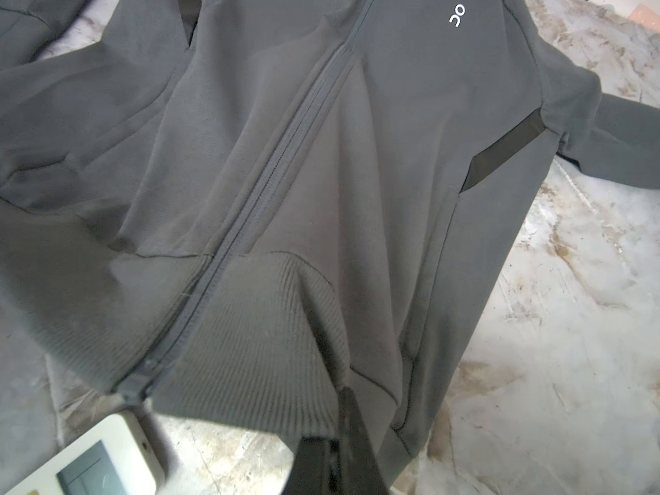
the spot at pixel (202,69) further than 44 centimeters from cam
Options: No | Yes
No
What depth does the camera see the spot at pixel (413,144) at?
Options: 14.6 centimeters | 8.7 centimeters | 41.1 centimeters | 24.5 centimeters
24.5 centimeters
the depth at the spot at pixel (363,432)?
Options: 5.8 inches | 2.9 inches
2.9 inches
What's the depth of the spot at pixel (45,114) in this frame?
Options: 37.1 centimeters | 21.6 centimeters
21.6 centimeters
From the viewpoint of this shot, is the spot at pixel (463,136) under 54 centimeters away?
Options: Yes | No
Yes
